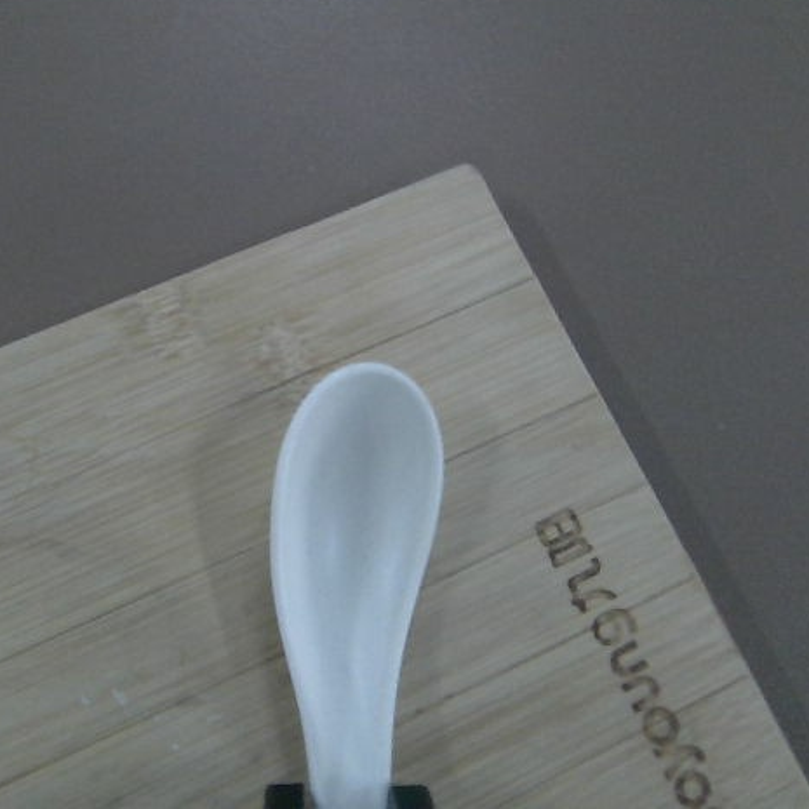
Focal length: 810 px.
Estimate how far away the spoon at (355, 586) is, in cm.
16.0
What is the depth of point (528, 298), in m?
0.193
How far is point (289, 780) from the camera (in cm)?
16.4
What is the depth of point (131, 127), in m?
0.211
